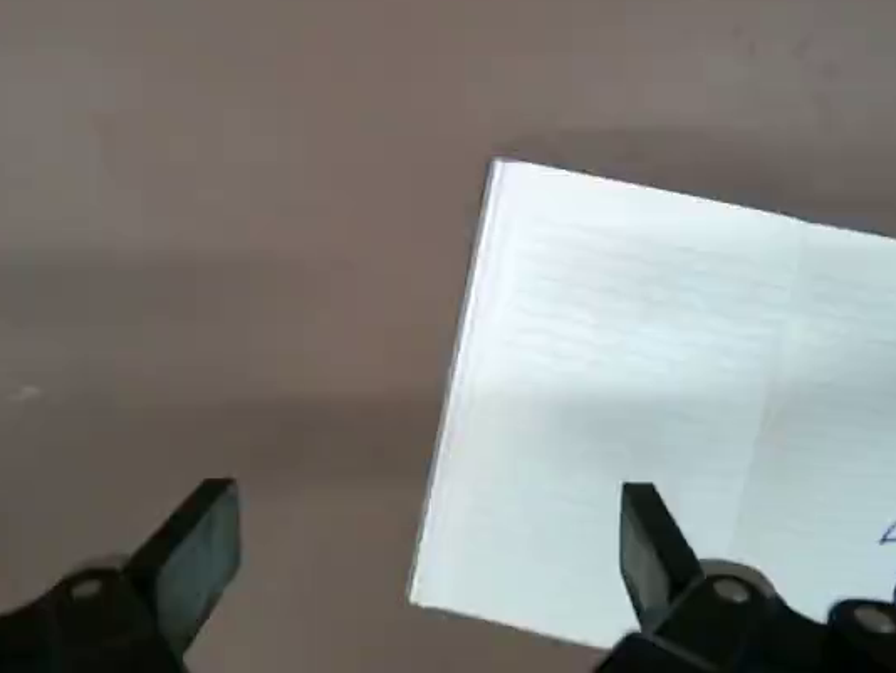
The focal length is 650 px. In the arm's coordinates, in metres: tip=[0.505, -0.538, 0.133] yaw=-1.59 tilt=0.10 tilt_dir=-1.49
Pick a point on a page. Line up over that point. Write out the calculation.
Page: at (626, 311)
Where the gripper would land: (425, 356)
Offset right in the image ~ 0.089 m
Offset up in the image ~ 0.020 m
Image right, in the arm's axes = (cos(yaw), sin(yaw)) = (cos(-1.59), sin(-1.59)) = (-0.019, -1.000)
Image up, in the arm's axes = (-sin(yaw), cos(yaw)) = (1.000, -0.019)
Move = offset right * image right + offset up * image up = 0.089 * (-0.019, -1.000) + 0.020 * (1.000, -0.019) = (0.018, -0.089) m
Target = tip + move = (0.505, -0.538) + (0.018, -0.089) = (0.523, -0.627) m
Distance to move = sqrt(0.018**2 + (-0.089)**2) = 0.091 m
Already lined up (within 0.02 m)? 0.091 >= 0.02, so no
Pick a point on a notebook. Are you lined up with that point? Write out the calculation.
Notebook: at (787, 371)
Where the gripper would land: (425, 356)
Offset right in the image ~ 0.165 m
Offset up in the image ~ -0.010 m
Image right, in the arm's axes = (cos(yaw), sin(yaw)) = (cos(-1.59), sin(-1.59)) = (-0.019, -1.000)
Image up, in the arm's axes = (-sin(yaw), cos(yaw)) = (1.000, -0.019)
Move = offset right * image right + offset up * image up = 0.165 * (-0.019, -1.000) + (-0.010) * (1.000, -0.019) = (-0.013, -0.165) m
Target = tip + move = (0.505, -0.538) + (-0.013, -0.165) = (0.492, -0.703) m
Distance to move = sqrt((-0.013)**2 + (-0.165)**2) = 0.166 m
Lined up (within 0.02 m)? 0.166 >= 0.02, so no
